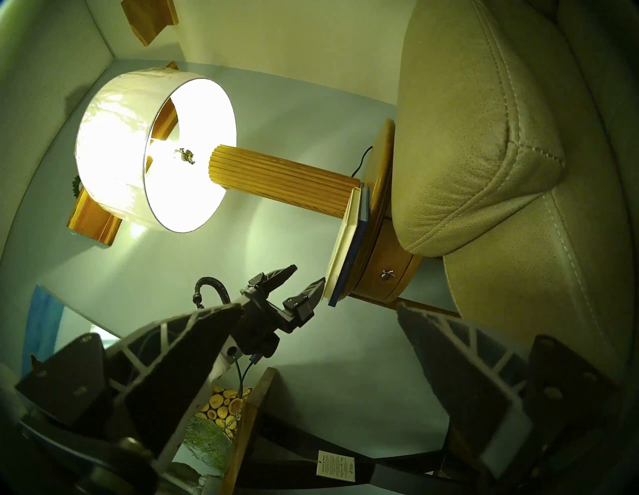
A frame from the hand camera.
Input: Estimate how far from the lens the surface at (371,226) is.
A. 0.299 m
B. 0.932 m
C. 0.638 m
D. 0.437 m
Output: D
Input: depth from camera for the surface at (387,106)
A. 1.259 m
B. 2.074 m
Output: A
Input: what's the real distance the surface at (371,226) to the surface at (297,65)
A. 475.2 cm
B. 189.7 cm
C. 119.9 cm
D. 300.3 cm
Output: C
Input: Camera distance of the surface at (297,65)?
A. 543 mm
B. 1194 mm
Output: B
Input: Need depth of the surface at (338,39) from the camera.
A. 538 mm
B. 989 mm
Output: B
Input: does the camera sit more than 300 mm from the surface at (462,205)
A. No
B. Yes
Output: A
